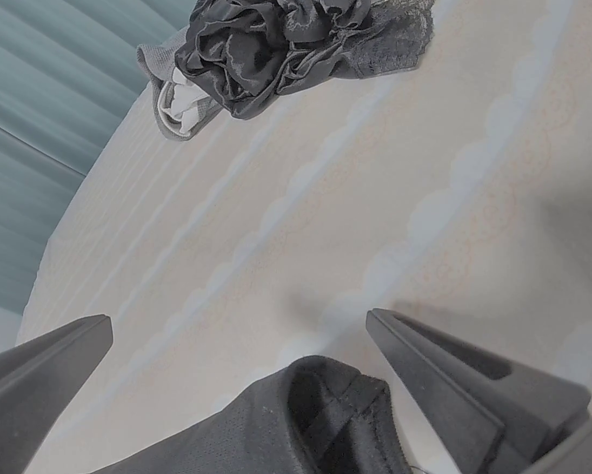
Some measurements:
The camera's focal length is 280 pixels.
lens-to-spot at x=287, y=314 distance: 145 mm
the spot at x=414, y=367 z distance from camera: 81 mm
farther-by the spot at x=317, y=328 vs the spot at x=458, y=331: 34 mm
